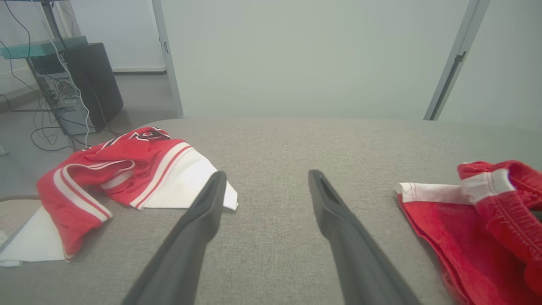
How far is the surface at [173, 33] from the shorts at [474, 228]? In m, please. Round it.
0.88
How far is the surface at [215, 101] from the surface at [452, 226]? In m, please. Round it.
0.78
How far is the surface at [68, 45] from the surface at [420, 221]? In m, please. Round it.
1.61
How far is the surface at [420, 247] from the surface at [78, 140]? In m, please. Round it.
1.61
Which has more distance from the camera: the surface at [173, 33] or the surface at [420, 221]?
surface at [173, 33]
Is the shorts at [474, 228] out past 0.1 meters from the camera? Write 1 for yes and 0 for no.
1
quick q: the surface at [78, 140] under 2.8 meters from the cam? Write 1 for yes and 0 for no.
1
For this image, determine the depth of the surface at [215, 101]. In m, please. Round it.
0.81
